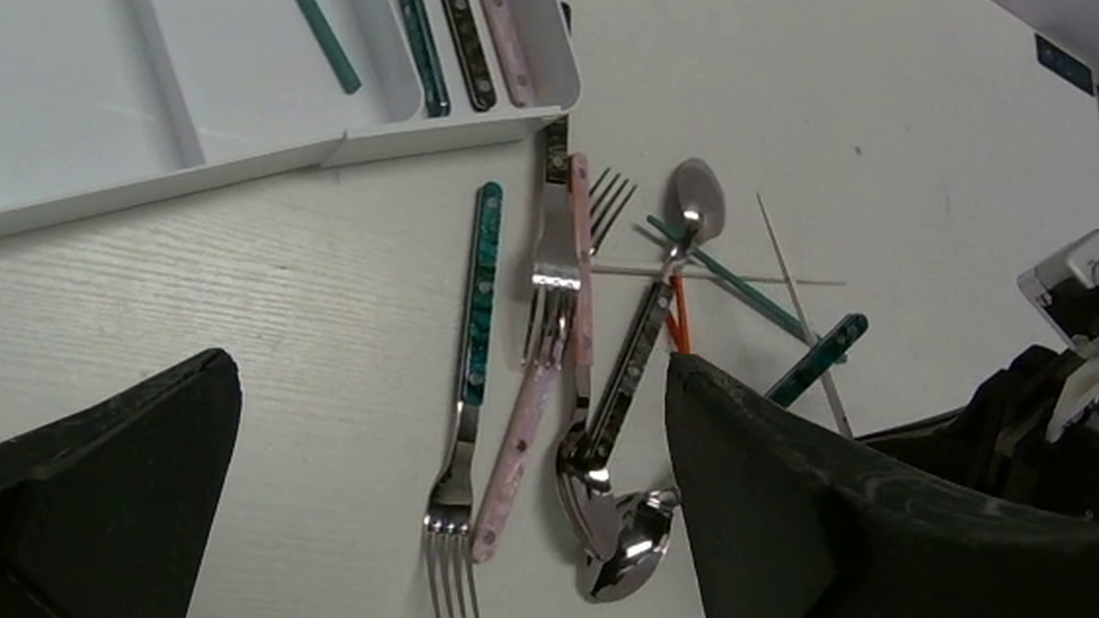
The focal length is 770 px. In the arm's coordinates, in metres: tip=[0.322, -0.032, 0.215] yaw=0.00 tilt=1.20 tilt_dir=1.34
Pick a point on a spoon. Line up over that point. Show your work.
Spoon: at (615, 577)
Where the gripper would land: (225, 426)
Error right in the image ≈ 0.193 m
Error up in the image ≈ -0.069 m
Image right, in the arm's axes = (cos(yaw), sin(yaw)) = (cos(0.00), sin(0.00)) = (1.000, 0.000)
Image up, in the arm's axes = (-sin(yaw), cos(yaw)) = (0.000, 1.000)
Move = error right · image right + error up · image up = 0.193 · (1.000, 0.000) + (-0.069) · (0.000, 1.000) = (0.193, -0.069) m
New position = tip + move = (0.322, -0.032) + (0.193, -0.069) = (0.515, -0.101) m
Distance to move = √(0.193² + (-0.069)²) = 0.205 m
Lined up before moving (within 0.02 m)? 0.205 ≥ 0.02, so no
